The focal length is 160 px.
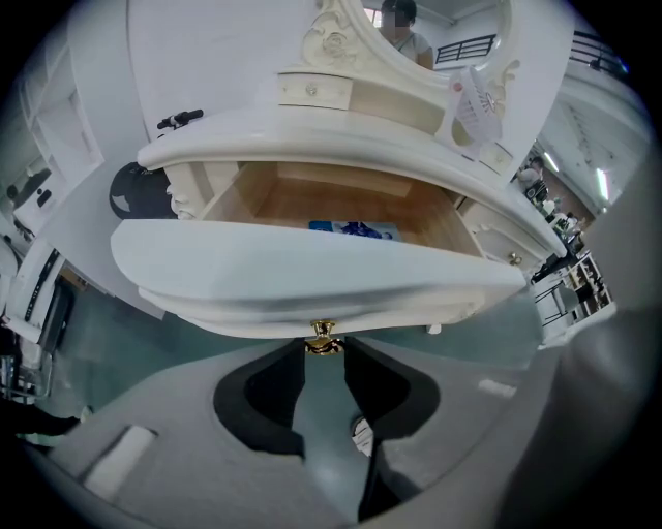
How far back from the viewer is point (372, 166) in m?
0.14

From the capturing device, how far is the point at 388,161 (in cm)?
13.2

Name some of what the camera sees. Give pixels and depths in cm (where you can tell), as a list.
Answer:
- gold knob (324, 338)
- blue packet (354, 229): 23.8 cm

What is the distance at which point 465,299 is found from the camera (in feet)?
0.38

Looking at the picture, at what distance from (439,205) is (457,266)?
16.7 centimetres

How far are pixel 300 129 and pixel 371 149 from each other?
6.9cm

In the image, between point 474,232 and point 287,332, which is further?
point 474,232

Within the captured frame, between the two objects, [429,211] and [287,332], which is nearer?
[287,332]

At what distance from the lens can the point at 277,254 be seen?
0.311 feet

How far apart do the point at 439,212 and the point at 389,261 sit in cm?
20.0

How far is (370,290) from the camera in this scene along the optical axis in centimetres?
9.6

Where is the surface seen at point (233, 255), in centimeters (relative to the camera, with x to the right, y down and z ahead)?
(-6.4, -0.5, 9.4)

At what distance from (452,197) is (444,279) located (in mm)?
185

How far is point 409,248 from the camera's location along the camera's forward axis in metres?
0.10

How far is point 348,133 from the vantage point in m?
0.12

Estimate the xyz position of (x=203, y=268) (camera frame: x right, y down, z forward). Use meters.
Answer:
(-0.088, 0.004, 0.092)

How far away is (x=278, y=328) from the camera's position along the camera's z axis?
0.11 m

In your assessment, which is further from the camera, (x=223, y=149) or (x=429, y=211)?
(x=429, y=211)
